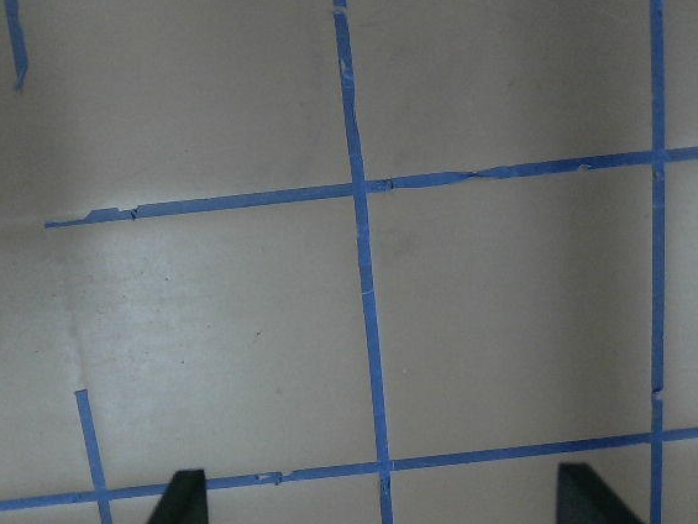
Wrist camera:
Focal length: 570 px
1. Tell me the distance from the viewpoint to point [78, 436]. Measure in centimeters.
48 cm
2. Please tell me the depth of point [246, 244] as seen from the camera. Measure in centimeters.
46 cm
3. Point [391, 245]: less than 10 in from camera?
nope
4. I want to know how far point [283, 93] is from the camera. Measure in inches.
17 in
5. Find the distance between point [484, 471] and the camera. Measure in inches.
20 in
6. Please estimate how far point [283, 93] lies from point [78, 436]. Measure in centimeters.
33 cm
